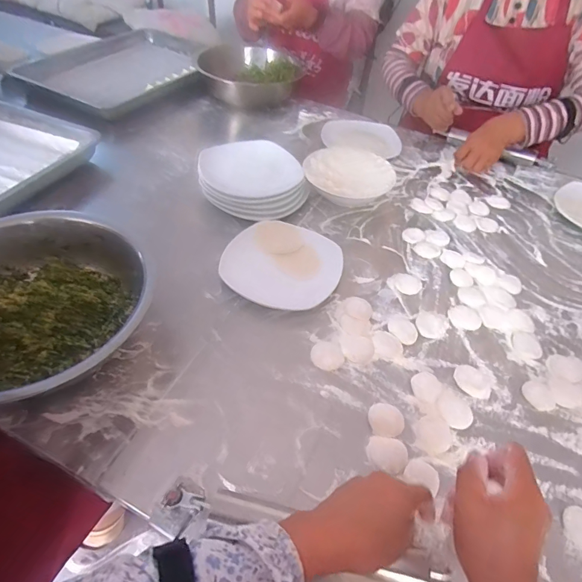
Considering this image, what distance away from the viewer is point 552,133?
80.1cm

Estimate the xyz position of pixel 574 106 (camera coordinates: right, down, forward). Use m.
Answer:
(0.576, -0.375, 0.794)

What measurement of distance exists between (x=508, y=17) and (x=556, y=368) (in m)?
0.795

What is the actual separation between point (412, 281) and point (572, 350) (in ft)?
0.793

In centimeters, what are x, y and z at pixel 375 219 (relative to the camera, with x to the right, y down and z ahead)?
(15.6, -13.2, 72.4)

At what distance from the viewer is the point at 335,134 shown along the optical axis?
91.6 cm

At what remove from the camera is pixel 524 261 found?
68.1 cm

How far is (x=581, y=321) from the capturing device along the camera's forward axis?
59.9 cm

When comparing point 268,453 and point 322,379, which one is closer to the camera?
point 268,453

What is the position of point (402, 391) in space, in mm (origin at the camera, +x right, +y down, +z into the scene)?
(141, 127, 494)

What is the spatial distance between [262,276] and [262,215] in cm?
14.7

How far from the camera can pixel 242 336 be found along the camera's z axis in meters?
0.528

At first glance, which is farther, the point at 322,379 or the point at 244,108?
the point at 244,108

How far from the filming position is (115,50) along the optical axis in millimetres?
1143

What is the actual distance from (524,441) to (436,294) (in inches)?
9.03

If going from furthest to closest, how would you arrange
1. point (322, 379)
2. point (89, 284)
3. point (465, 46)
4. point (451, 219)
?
point (465, 46)
point (451, 219)
point (89, 284)
point (322, 379)

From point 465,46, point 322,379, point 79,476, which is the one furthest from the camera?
point 465,46

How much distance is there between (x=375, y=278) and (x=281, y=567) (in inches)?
17.23

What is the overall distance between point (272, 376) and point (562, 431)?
0.363m

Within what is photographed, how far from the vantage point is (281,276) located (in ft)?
1.972

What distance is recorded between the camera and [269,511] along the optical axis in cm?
36.0

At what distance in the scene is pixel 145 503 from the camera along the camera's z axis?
0.389 meters
